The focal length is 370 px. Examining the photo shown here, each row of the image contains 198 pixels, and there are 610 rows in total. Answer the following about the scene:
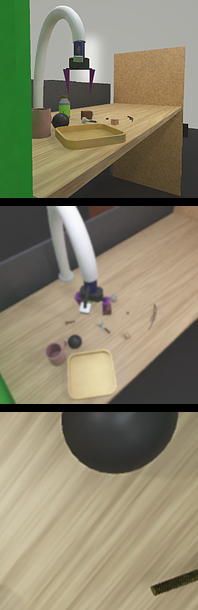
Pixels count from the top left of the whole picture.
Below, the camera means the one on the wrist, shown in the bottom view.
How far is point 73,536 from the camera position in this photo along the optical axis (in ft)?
0.896

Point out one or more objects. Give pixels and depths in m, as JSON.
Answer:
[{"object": "ball", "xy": [120, 414], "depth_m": 0.204}]

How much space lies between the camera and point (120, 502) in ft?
0.914

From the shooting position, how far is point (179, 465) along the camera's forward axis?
286 mm

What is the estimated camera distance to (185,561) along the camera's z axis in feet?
0.971

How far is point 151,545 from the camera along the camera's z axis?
28.8cm
